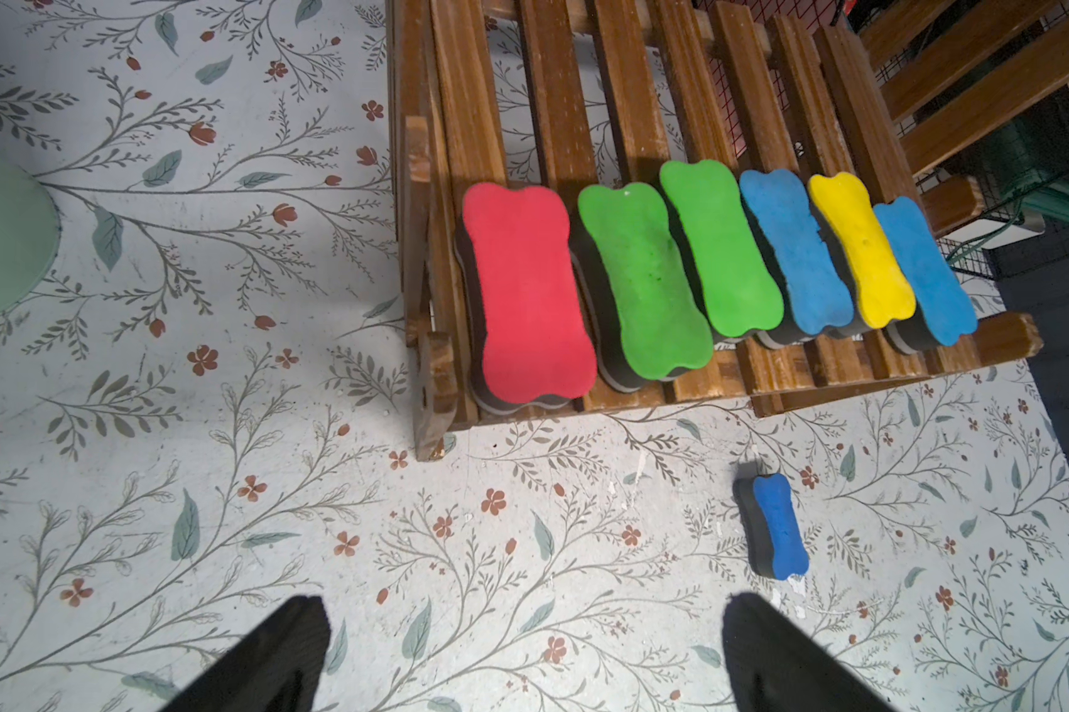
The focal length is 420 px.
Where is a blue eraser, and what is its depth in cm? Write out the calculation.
Pixel: (772, 192)
Edge pixels: (766, 173), (829, 326)
Apparent size = √((829 - 766)² + (326 - 173)²) = 165 px
Physical size ≈ 6.6 cm
Depth = focal length · physical size / apparent size = 420 · 6.6 / 165 = 16.8 cm
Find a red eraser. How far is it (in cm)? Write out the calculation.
Pixel: (537, 354)
Edge pixels: (511, 190), (544, 396)
Apparent size = √((544 - 511)² + (396 - 190)²) = 209 px
Physical size ≈ 6.5 cm
Depth = focal length · physical size / apparent size = 420 · 6.5 / 209 = 13.1 cm
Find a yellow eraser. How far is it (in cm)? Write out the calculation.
Pixel: (885, 299)
Edge pixels: (833, 177), (893, 319)
Apparent size = √((893 - 833)² + (319 - 177)²) = 154 px
Physical size ≈ 6.5 cm
Depth = focal length · physical size / apparent size = 420 · 6.5 / 154 = 17.7 cm
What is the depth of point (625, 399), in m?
0.154
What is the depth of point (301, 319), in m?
0.276
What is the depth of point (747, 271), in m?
0.163
